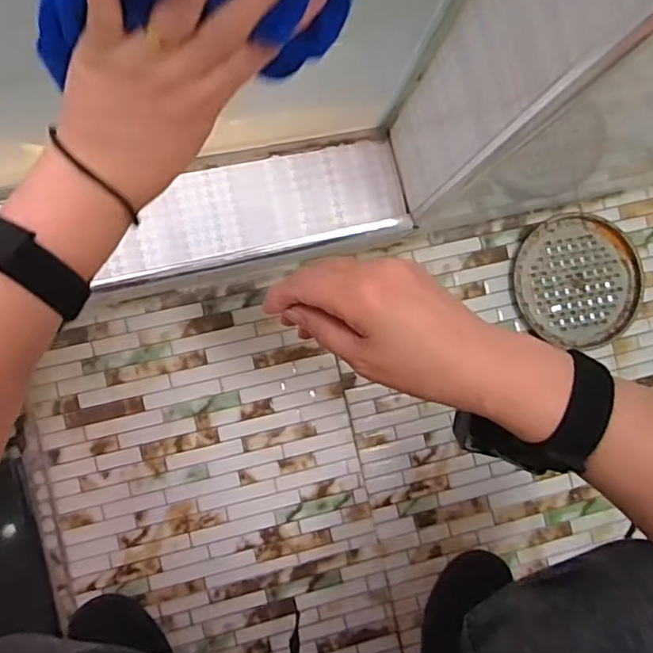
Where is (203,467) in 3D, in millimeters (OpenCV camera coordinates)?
(-123, 142, 616)

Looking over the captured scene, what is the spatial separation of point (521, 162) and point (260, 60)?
0.42 metres

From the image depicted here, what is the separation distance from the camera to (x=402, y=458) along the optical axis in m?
0.64

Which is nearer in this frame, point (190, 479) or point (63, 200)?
point (63, 200)

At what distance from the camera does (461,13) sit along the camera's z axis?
0.38 metres

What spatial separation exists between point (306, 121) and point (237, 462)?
1.110 feet

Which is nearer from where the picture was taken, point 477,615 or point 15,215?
point 15,215

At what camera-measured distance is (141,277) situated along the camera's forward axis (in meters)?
0.54

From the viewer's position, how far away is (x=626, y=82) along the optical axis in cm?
67.6

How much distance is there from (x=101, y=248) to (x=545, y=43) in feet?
0.82

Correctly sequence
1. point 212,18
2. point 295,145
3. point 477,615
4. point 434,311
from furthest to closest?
point 295,145
point 477,615
point 434,311
point 212,18

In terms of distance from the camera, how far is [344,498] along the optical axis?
2.080 feet

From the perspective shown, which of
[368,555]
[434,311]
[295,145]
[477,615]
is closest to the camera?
[434,311]

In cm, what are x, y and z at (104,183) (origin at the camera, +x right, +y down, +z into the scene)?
(-11.7, -7.5, 32.2)

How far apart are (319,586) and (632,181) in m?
0.55

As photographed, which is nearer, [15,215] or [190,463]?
[15,215]

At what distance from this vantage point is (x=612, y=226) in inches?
26.56

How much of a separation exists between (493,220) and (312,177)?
22.3 cm

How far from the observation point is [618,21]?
0.25 m

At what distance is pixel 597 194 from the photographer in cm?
68.1

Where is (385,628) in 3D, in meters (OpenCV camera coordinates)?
(0.061, 0.311, 0.636)

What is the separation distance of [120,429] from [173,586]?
163 millimetres

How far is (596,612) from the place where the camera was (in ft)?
1.02
